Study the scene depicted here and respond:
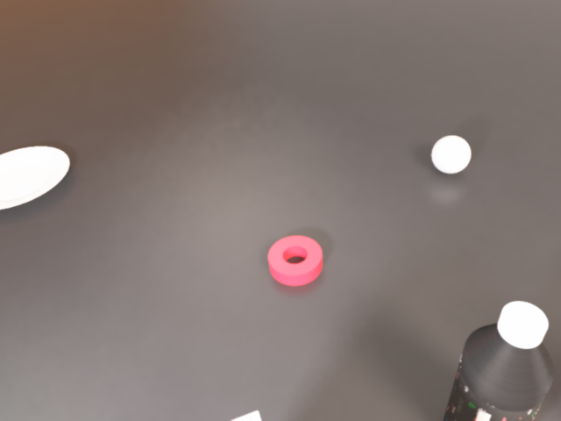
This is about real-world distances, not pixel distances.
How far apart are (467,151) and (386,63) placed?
41.5cm

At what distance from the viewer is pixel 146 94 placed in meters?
1.022

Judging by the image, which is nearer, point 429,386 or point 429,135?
point 429,386

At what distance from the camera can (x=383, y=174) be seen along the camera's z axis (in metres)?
0.744

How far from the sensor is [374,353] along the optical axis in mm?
513

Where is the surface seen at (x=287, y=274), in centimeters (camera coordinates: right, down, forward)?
(0.9, 7.9, 58.4)

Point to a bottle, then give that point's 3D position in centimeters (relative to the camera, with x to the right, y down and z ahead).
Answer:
[503, 369], at (16.1, 11.5, 33.8)

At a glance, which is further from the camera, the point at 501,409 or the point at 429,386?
the point at 429,386

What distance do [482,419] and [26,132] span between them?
0.916 meters

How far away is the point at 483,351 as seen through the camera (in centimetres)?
35.1

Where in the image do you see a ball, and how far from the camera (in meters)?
[450,154], 0.693 meters

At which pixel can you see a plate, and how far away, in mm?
(13, 178), 821 mm

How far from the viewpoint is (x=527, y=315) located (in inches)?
12.98

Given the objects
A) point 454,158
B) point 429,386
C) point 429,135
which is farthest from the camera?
point 429,135

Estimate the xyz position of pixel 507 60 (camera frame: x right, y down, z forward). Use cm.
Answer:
(48.5, -31.9, 99.8)

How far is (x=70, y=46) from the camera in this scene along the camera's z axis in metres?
1.265

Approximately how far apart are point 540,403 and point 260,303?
31.8 cm

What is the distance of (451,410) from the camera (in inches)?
16.25

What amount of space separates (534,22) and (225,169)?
0.881 metres

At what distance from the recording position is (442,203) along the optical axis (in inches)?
26.80
